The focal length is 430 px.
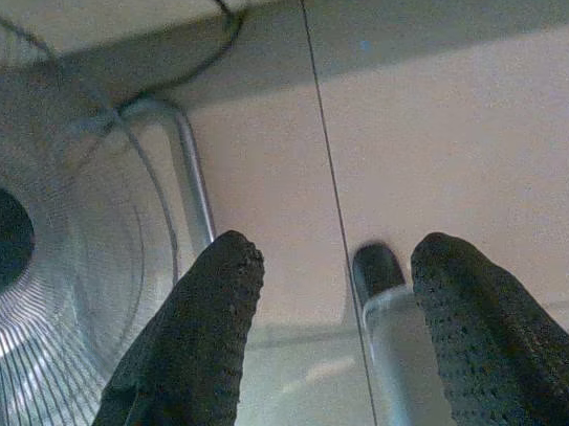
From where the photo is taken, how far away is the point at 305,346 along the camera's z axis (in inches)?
25.40

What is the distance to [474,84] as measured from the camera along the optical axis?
60.1 cm

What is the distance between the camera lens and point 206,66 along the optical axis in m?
0.651

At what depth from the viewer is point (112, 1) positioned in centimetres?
50.9

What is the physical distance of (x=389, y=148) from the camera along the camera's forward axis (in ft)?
2.037

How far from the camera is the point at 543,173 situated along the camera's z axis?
58.3cm

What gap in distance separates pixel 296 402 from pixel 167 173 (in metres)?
0.403

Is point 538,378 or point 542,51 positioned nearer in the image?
point 538,378

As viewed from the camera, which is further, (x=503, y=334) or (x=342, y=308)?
(x=342, y=308)

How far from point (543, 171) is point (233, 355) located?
634mm

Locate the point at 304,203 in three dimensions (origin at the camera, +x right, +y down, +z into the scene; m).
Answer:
(0.031, -0.013, 0.644)

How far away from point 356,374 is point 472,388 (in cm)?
59.1

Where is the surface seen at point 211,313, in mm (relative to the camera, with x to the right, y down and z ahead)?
(-12, 17, 72)

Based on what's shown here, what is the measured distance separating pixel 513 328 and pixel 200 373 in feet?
0.164

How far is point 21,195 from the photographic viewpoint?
0.342 metres

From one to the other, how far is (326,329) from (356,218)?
0.581 feet

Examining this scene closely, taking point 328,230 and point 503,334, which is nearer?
point 503,334

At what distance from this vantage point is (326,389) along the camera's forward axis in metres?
0.630

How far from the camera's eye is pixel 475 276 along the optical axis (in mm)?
77

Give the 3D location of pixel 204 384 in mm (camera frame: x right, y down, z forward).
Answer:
(-12, 27, 66)

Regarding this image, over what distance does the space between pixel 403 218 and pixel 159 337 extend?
585 millimetres
